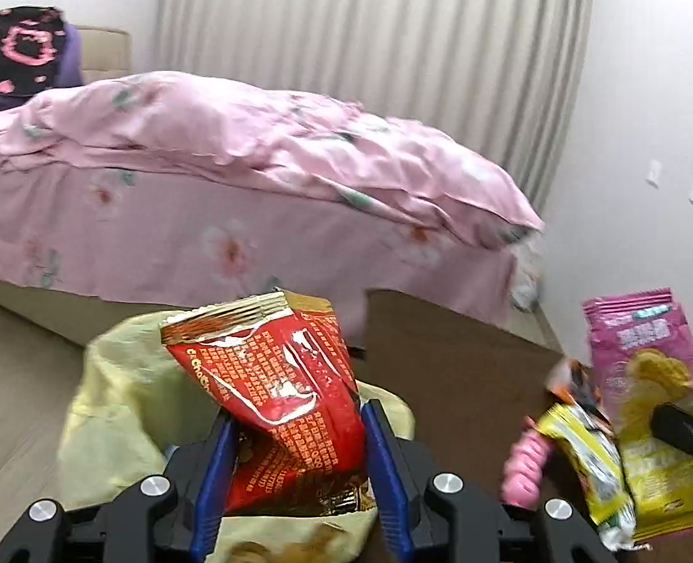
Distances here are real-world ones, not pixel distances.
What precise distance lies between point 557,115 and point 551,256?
0.891 metres

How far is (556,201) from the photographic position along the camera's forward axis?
1.961 meters

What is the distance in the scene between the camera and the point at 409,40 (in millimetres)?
1917

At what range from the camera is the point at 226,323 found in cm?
12.3

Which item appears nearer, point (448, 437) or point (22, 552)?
point (22, 552)

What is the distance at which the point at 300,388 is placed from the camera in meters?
0.110

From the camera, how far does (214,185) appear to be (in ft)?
1.969

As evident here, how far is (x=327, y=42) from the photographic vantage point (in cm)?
199.3

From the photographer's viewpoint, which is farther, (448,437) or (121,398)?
(448,437)

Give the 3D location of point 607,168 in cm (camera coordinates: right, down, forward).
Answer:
(123.9, -55.8, 142.6)

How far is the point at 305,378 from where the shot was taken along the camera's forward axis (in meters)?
0.114

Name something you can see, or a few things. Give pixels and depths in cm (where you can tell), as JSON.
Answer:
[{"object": "red snack wrapper", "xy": [289, 405], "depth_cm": 10.5}, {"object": "open yellow trash bag", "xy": [115, 423], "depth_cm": 22.8}, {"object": "pink caterpillar toy", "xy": [525, 467], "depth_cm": 26.2}, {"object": "pink-covered bed", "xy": [208, 187], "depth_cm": 60.4}, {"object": "pink packet", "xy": [643, 373]}]

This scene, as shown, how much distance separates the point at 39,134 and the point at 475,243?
3.007 feet

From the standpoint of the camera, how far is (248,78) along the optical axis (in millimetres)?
2138

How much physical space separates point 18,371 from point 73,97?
28.94 inches

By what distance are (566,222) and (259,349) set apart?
209.6 cm

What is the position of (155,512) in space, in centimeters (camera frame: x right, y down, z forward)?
(-3.8, 4.7, 6.0)
